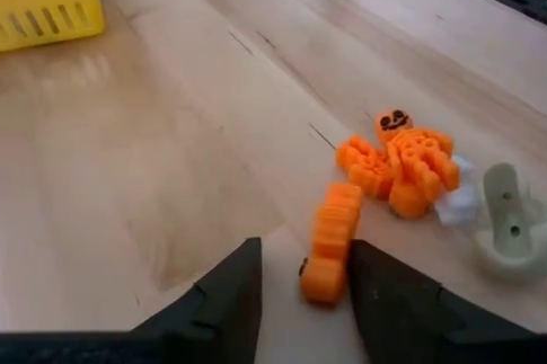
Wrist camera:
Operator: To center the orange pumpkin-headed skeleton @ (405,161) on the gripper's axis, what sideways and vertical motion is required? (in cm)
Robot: Right: 2.9 cm / up: 2.7 cm
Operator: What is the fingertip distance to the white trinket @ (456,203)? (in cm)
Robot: 4.6 cm
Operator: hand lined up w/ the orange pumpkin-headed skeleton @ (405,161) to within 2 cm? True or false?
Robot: False
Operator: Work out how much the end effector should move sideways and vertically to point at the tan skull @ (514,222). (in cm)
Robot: Right: 5.9 cm / up: 1.2 cm
